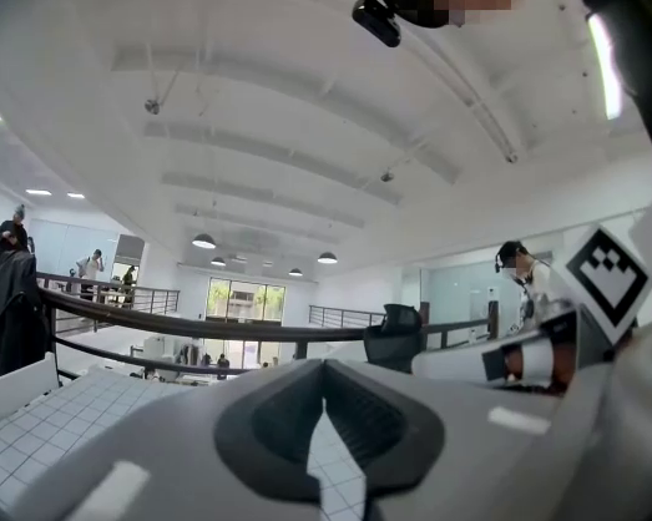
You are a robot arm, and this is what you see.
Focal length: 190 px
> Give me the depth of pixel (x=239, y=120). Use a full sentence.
Relative to the camera, pixel (x=239, y=120) sits at a depth of 2.40 meters.
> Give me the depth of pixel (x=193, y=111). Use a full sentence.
Relative to the camera, pixel (x=193, y=111) sits at a depth of 2.06 meters.
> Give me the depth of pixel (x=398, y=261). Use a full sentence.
Relative to the camera, pixel (x=398, y=261) sits at a depth of 4.14 meters.
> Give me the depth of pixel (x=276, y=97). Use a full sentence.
Relative to the camera, pixel (x=276, y=97) sits at a depth of 2.07 meters.
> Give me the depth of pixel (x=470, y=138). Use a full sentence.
Relative to the camera, pixel (x=470, y=138) sits at a depth of 2.26 meters.
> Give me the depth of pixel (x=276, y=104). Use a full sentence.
Relative to the camera, pixel (x=276, y=104) sits at a depth of 2.17 meters.
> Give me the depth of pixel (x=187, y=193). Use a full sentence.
From the lens, pixel (x=187, y=193) is about 3.89 meters away.
